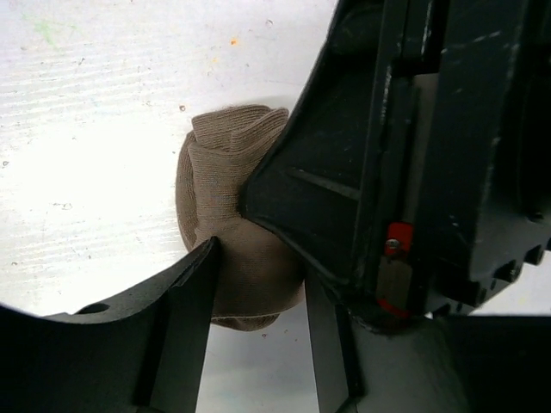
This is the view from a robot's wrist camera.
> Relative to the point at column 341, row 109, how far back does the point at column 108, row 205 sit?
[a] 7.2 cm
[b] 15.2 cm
a
